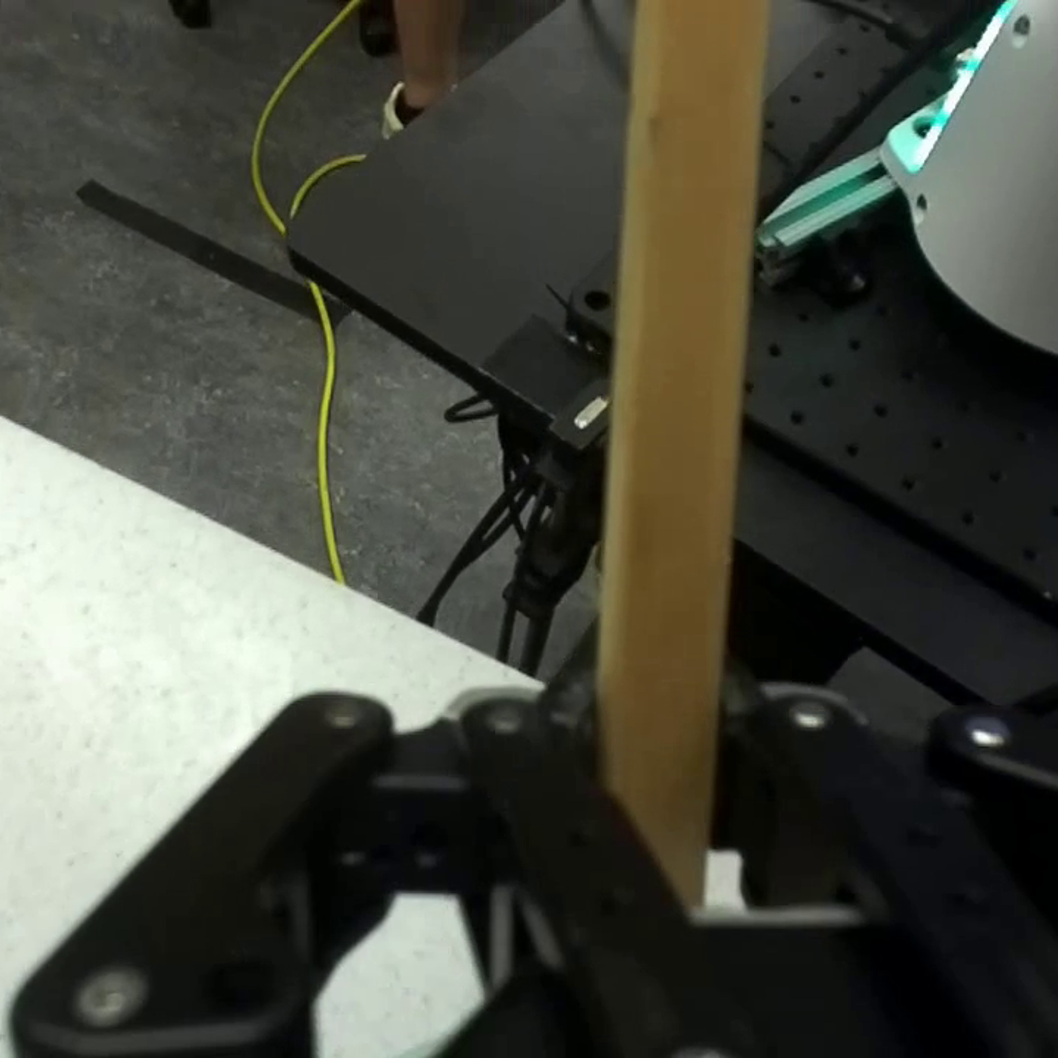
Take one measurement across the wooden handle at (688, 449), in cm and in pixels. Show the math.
True size ≈ 1.6 cm
Edges: (609, 444), (739, 453)
Apparent size = √((739 - 609)² + (453 - 444)²) = 130 px
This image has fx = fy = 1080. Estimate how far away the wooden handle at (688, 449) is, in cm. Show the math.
Distance = focal length × true size / apparent size = 1080 × 1.6 / 130 = 13.3 cm
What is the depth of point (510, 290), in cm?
49.8
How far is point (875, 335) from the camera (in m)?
0.470
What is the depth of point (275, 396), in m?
1.434
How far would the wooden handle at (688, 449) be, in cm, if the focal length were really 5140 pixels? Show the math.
Distance = focal length × true size / apparent size = 5140 × 1.6 / 130 = 63.3 cm
